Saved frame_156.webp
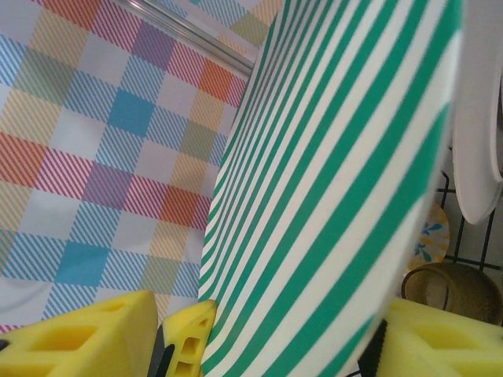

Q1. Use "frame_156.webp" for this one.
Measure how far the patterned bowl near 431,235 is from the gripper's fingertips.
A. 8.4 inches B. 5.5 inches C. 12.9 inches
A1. C.

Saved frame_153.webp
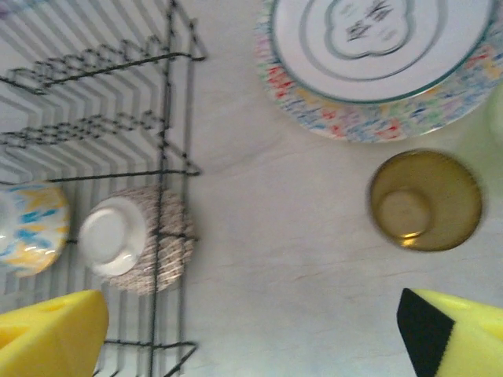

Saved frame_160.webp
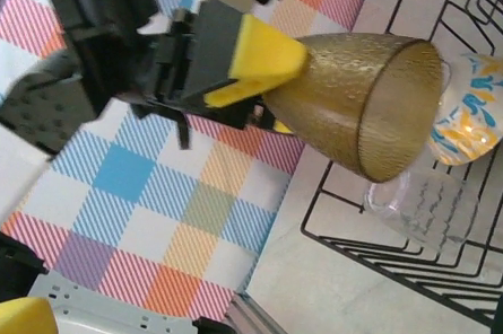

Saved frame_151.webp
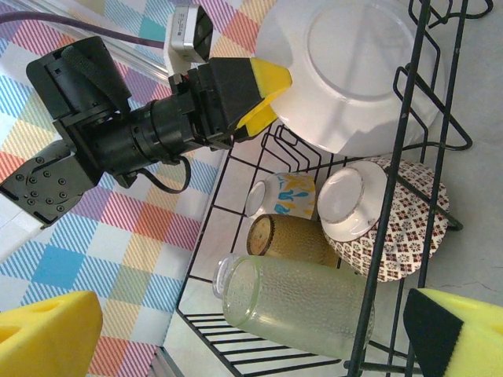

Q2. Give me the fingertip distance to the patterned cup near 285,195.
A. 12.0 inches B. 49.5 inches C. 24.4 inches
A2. A.

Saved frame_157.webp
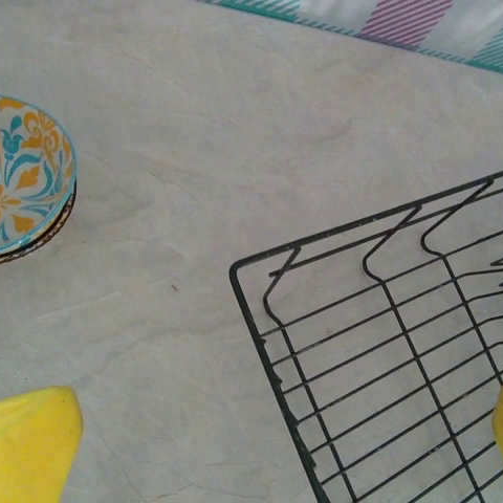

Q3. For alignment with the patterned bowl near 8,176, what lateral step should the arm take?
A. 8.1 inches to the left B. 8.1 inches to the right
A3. A.

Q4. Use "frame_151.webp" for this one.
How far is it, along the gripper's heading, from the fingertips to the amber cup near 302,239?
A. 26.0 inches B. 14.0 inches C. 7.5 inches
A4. C.

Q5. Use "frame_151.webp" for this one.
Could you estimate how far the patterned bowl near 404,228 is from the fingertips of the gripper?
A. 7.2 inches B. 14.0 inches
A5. A.

